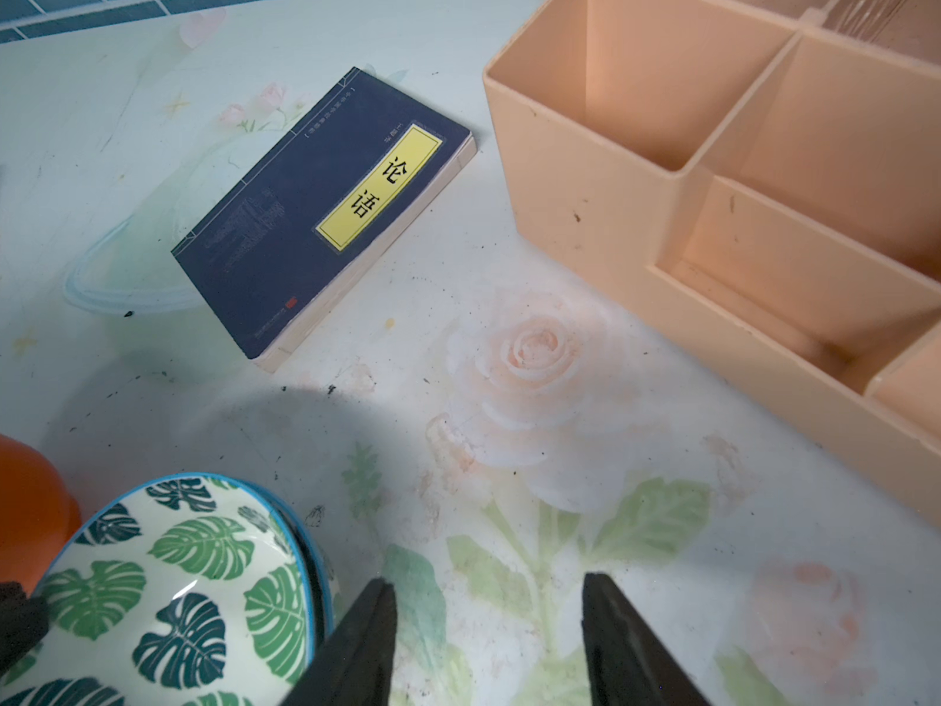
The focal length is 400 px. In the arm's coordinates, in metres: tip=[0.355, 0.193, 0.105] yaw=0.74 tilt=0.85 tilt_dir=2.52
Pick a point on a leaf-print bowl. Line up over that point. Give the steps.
Leaf-print bowl: at (184, 589)
Where the gripper would land: (526, 560)
Offset right in the picture ≈ -0.154 m
Offset up in the picture ≈ -0.013 m
Picture right, in the arm's axes = (cos(yaw), sin(yaw)) = (cos(0.74), sin(0.74)) = (0.738, 0.674)
Picture up, in the arm's axes = (-sin(yaw), cos(yaw)) = (-0.674, 0.738)
Move = offset right · picture right + offset up · picture up = -0.154 · (0.738, 0.674) + (-0.013) · (-0.674, 0.738) = (-0.105, -0.113) m
New position = tip + move = (0.355, 0.193) + (-0.105, -0.113) = (0.250, 0.080) m
Length of the move = √((-0.105)² + (-0.113)²) = 0.154 m
Lined up before the move (within 0.02 m)? 0.154 ≥ 0.02, so no
